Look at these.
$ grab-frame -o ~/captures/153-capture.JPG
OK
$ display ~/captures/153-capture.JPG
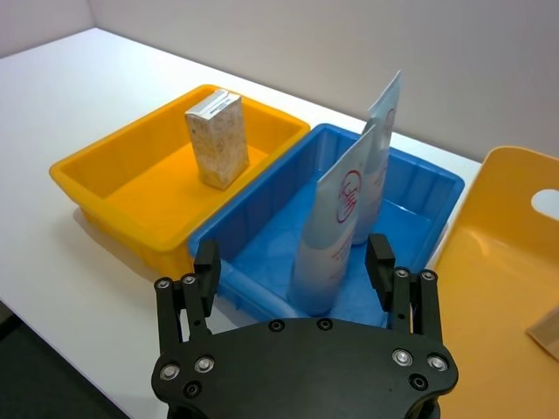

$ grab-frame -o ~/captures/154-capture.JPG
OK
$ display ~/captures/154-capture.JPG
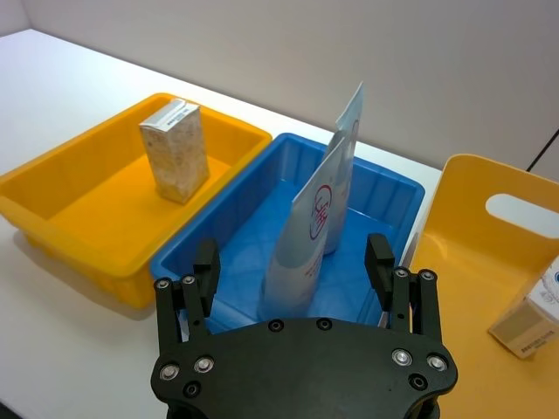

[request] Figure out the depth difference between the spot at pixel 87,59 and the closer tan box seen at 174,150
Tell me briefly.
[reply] Roughly 28.2cm farther from the camera.
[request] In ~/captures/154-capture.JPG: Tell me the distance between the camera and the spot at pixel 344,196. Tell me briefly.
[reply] Around 30.6cm.
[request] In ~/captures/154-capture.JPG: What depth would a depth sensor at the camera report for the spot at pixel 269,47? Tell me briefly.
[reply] Maybe 51.1cm.
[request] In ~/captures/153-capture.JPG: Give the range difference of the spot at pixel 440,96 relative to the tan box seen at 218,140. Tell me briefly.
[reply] That's about 9.8cm.
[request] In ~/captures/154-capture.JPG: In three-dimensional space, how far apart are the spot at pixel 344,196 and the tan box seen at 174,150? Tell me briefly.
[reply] Just about 17.8cm.
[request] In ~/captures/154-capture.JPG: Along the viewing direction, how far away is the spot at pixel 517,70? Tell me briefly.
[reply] The spot at pixel 517,70 sits about 40.2cm away.
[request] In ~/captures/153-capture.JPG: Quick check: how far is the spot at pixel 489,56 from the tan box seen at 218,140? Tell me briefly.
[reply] Looks like 34.2cm.
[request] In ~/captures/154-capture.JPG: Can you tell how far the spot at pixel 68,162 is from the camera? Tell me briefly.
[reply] Looks like 36.1cm.
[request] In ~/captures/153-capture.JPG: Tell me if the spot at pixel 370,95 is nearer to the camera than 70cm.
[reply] Yes.
